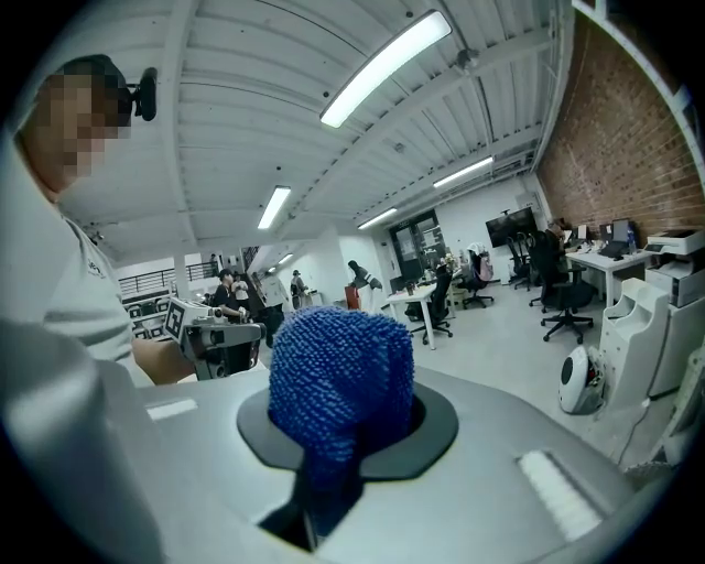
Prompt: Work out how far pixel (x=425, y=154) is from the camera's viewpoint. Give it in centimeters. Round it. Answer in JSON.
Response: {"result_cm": 237}

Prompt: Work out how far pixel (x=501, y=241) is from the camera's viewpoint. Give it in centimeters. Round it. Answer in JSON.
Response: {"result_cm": 339}

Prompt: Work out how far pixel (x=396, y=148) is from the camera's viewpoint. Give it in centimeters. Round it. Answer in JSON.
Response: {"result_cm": 209}

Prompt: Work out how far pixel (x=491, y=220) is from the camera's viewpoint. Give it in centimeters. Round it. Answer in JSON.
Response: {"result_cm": 346}

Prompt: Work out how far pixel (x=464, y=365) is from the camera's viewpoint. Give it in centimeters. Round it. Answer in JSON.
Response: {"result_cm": 142}

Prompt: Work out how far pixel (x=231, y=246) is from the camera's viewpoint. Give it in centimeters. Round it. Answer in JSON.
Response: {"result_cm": 340}

